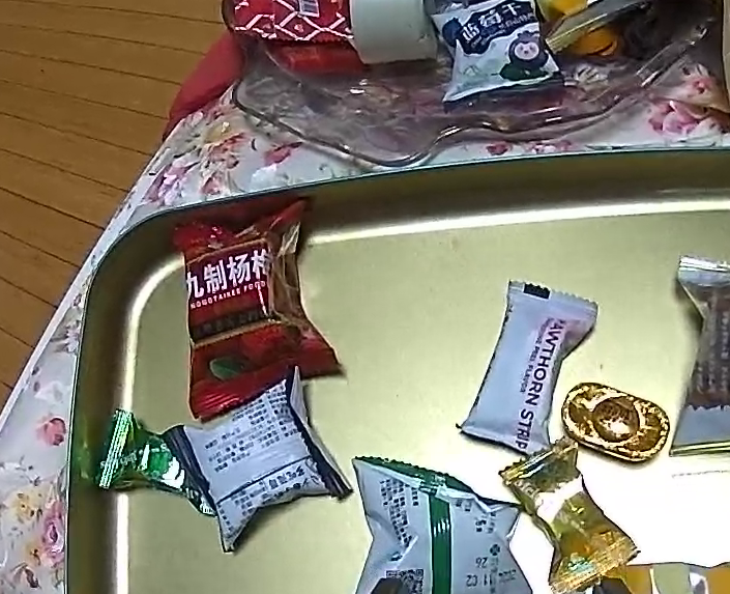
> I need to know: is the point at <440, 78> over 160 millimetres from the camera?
Yes
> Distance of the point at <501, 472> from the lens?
261 millimetres
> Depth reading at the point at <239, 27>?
340 millimetres
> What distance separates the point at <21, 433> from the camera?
329 millimetres
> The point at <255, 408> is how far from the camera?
282 millimetres
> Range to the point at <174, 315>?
333 millimetres
